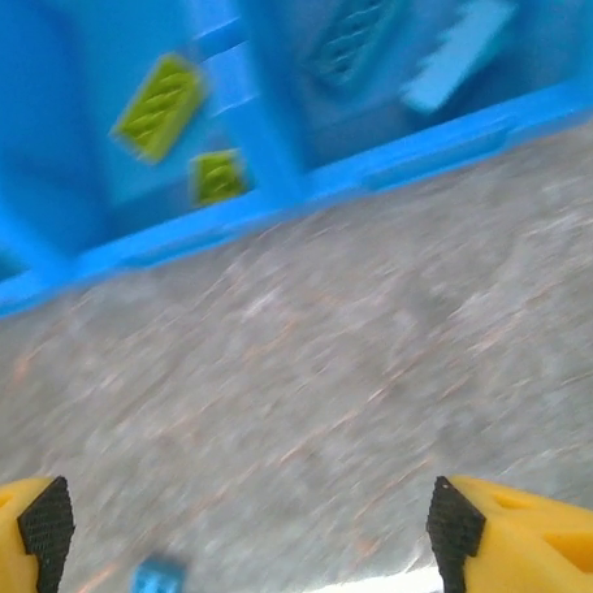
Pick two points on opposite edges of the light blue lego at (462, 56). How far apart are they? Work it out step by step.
True size: about 2.7 cm
Edge pixels: (441, 40), (481, 70)
Size in pixels = sqrt((481 - 441)^2 + (70 - 40)^2) = 50 px
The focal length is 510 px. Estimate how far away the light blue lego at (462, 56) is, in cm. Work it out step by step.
Depth = focal length * true size / size in pixels = 510 * 2.7 / 50 = 27.5 cm
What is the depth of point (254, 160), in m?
0.246
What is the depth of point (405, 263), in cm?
30.5
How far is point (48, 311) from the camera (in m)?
0.395
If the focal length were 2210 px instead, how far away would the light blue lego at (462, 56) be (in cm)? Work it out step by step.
Depth = focal length * true size / size in pixels = 2210 * 2.7 / 50 = 119.3 cm
